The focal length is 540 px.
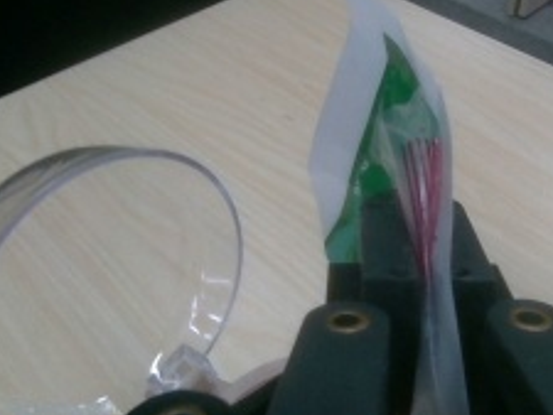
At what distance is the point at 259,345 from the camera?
0.953 ft

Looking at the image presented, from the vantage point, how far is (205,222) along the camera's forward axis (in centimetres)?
35.2

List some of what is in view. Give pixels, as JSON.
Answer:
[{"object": "clear round plastic cup", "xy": [92, 281]}]

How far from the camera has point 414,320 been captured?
7.9 centimetres

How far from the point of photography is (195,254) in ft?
1.102

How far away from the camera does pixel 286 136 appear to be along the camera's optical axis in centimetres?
39.7

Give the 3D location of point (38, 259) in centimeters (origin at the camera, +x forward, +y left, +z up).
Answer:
(34.7, 14.1, -3.1)

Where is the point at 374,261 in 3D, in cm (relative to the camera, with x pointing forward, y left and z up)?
(8.3, -1.6, -0.9)

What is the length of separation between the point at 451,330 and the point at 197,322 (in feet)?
0.793

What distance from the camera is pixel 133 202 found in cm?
36.8

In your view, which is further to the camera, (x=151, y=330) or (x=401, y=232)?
(x=151, y=330)

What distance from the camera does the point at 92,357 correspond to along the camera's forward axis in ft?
0.978

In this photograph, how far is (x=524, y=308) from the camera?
69 mm

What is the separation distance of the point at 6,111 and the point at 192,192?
18.3cm

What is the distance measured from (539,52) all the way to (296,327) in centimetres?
152.6

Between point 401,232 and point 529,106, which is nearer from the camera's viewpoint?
point 401,232

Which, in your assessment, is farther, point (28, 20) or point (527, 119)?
point (28, 20)

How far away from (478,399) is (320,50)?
42.7 centimetres
